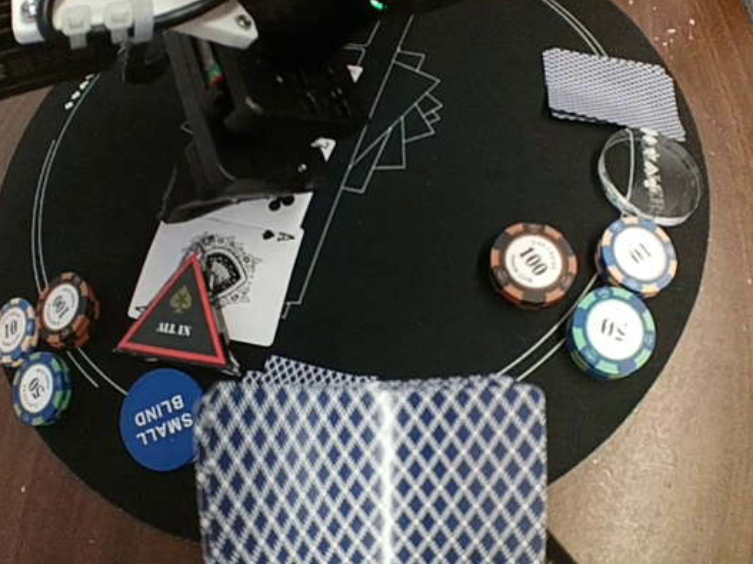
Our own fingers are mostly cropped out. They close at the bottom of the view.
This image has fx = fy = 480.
gripper axis vs the red triangle marker at (177, 330): inside 4.8 centimeters? Reply YES or NO.
NO
